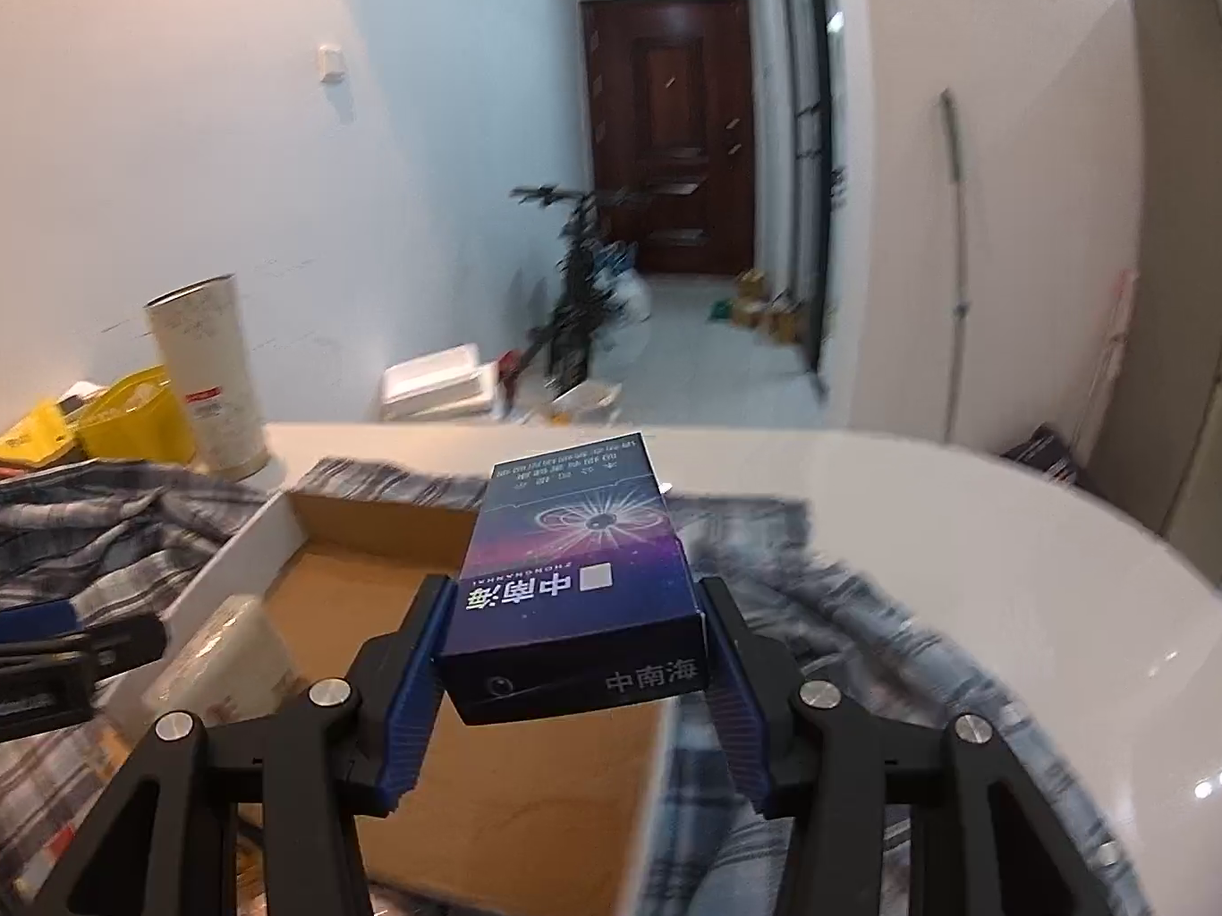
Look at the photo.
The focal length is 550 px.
Pushing the dark blue carton at pixel (577,609) to the cardboard box at pixel (532,824) moves it, in depth from the camera, farther
The vertical direction in the picture that takes the dark blue carton at pixel (577,609) to the cardboard box at pixel (532,824) is down.
